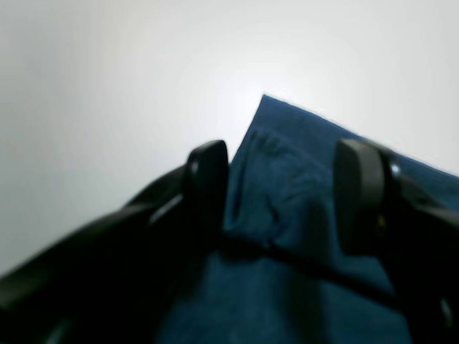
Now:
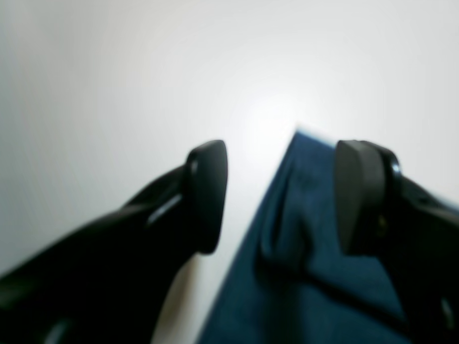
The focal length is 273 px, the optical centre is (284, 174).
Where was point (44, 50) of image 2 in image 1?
out of view
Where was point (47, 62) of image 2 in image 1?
out of view
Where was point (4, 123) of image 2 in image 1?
out of view
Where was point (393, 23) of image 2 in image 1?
out of view
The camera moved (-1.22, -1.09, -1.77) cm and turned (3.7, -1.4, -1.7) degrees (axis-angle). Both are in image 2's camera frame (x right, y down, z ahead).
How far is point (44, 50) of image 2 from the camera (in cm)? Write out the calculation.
Same point in image 1: out of view, so can't triangulate
Estimated depth ~ 18.5 cm
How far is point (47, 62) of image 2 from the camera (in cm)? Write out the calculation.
Same point in image 1: out of view, so can't triangulate
Estimated depth ~ 18.3 cm
